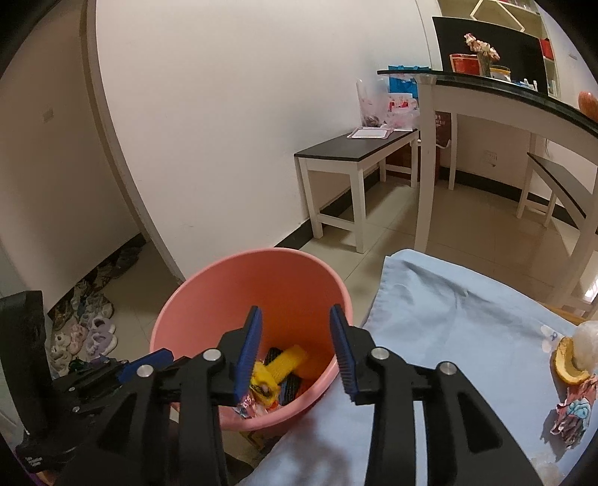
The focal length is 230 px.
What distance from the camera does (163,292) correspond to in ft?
3.49

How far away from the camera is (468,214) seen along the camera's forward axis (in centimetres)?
111.4

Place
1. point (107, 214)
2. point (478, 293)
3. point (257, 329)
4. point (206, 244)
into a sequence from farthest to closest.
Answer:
point (107, 214), point (206, 244), point (478, 293), point (257, 329)

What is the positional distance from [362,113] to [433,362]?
1.49 m

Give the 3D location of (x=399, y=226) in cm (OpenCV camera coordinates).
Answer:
(54.9, -14.9, 115.1)

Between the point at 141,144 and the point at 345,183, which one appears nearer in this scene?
the point at 141,144

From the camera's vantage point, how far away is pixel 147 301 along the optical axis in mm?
1032

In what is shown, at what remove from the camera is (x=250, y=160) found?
789mm

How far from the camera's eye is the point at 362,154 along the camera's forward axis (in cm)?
78.7

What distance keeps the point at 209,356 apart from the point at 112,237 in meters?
1.91

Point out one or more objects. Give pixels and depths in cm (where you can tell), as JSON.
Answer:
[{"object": "tall white counter", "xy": [504, 97]}, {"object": "pink bucket", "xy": [209, 295], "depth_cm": 30.0}, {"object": "crumpled colourful wrapper", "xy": [572, 411]}, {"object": "blue-clothed table", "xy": [448, 310], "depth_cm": 20.1}, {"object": "orange peel", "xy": [568, 365]}]

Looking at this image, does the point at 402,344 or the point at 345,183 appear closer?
the point at 402,344

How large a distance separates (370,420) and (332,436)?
0.03 m

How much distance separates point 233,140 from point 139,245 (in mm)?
1391

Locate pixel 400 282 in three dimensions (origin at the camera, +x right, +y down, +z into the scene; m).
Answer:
(0.115, 0.032, 0.240)

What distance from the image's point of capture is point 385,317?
0.699ft

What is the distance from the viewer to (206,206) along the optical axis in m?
0.72

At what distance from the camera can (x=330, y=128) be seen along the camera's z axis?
3.481ft
